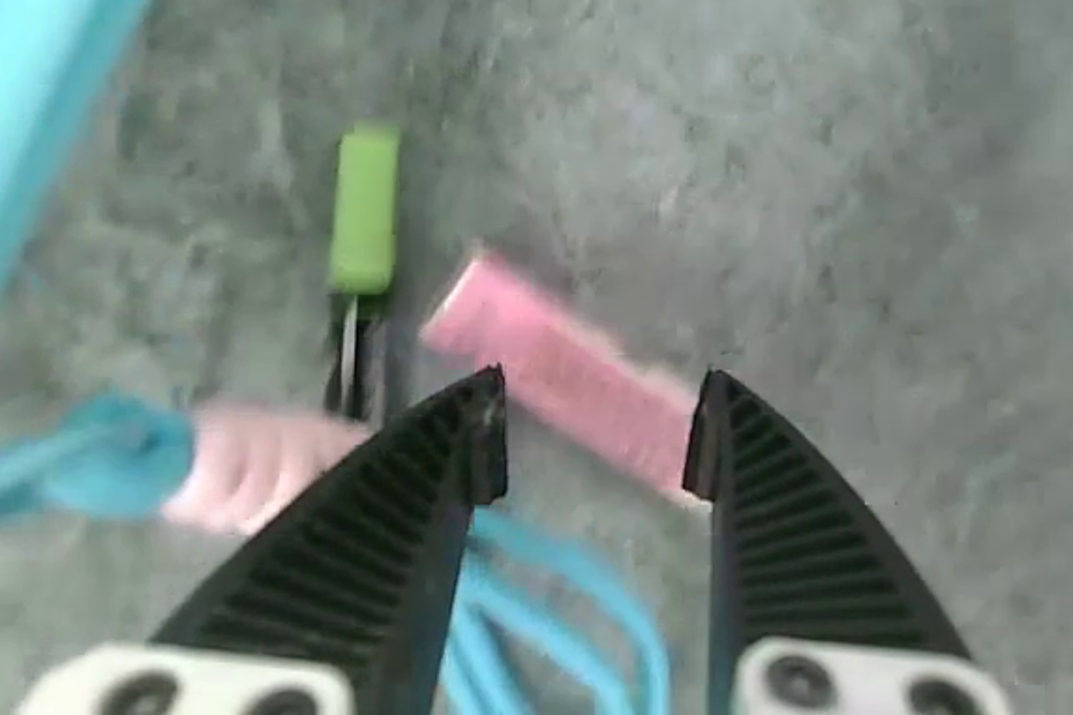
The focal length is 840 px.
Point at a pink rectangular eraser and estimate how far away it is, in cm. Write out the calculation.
Location: (571, 376)
Endpoints: (553, 428), (613, 341)
Apparent span = sqrt((613 - 553)^2 + (428 - 341)^2) = 106 px
Real span ≈ 2.0 cm
Depth = focal length * real span / apparent span = 840 * 2.0 / 106 = 15.8 cm
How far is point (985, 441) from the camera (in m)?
0.177
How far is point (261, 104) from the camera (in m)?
0.149
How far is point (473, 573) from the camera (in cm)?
16.4
